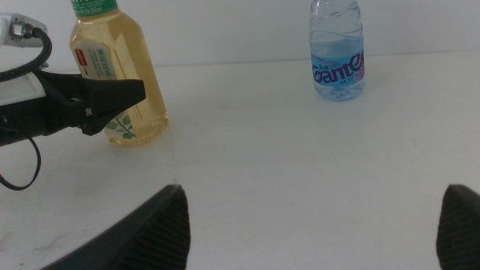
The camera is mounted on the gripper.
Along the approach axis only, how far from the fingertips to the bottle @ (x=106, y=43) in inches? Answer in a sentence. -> That'd be 11.7 inches.
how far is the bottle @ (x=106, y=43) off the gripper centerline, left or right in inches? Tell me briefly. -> About 7.4 inches to the left.
